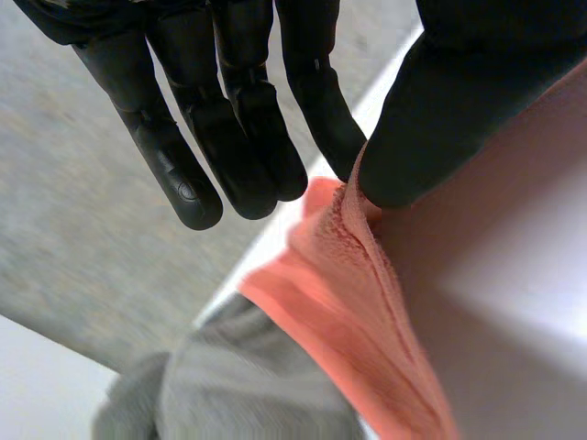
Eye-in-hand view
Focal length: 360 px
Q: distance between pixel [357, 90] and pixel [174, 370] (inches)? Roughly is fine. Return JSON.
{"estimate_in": 25}
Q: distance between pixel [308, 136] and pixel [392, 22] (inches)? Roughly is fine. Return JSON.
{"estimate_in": 12}
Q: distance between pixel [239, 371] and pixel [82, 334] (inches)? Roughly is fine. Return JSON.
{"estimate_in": 20}
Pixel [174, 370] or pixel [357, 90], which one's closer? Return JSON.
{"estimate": "pixel [174, 370]"}
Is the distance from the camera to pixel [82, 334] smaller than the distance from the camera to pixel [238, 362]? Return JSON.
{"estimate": false}
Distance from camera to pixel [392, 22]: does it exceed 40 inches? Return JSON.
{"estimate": false}
